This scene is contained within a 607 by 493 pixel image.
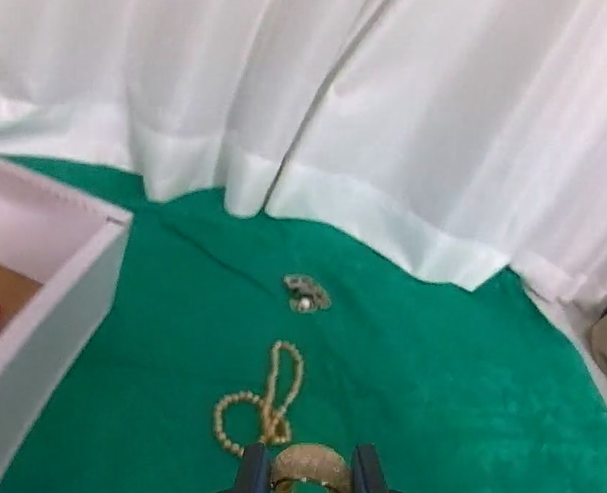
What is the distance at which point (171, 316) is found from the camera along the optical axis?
41.6cm

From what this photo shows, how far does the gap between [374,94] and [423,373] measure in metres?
0.386

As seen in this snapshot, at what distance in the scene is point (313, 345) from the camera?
470mm

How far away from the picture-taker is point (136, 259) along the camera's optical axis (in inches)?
18.14

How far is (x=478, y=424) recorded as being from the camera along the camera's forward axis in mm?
478

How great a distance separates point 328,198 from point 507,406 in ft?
1.318

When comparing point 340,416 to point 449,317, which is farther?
point 449,317

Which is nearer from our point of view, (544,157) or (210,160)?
(210,160)

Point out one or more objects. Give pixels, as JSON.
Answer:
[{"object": "gold ring-and-chain necklace", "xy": [311, 475]}, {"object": "gold bead necklace", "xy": [263, 404]}]

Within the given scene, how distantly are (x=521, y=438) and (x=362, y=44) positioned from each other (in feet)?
1.820

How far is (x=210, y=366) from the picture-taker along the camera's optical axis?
0.385 m

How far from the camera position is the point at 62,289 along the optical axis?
25.3 centimetres

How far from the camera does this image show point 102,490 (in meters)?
0.245

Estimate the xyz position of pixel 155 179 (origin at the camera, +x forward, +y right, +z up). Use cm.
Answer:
(55.5, -18.9, 9.2)

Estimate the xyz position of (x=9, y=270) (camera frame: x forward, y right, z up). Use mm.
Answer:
(364, -279, -9)

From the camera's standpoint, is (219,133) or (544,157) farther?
(544,157)

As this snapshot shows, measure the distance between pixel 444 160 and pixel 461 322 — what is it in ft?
0.832

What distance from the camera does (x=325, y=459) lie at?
110 mm
